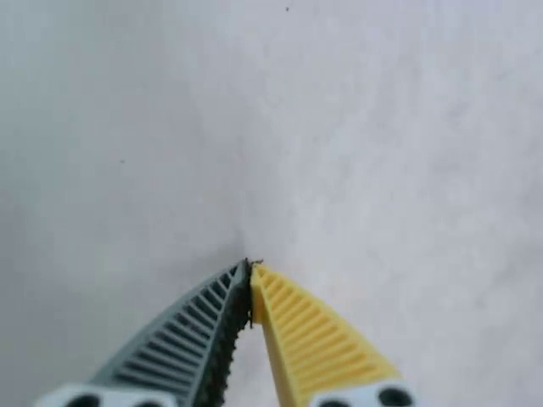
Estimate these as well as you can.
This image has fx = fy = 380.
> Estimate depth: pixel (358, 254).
12.7 centimeters
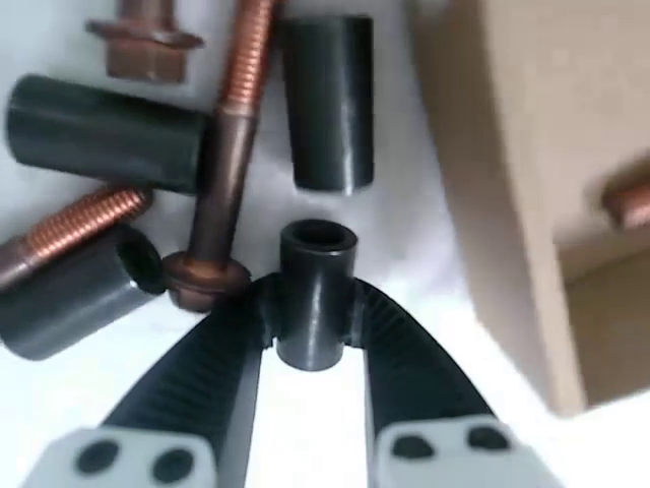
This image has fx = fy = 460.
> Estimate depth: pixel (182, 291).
10.8 centimeters
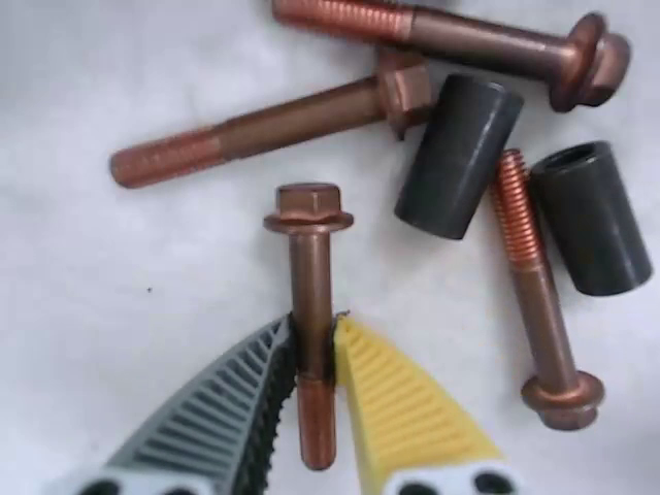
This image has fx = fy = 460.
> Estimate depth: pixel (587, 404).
11.7 centimeters
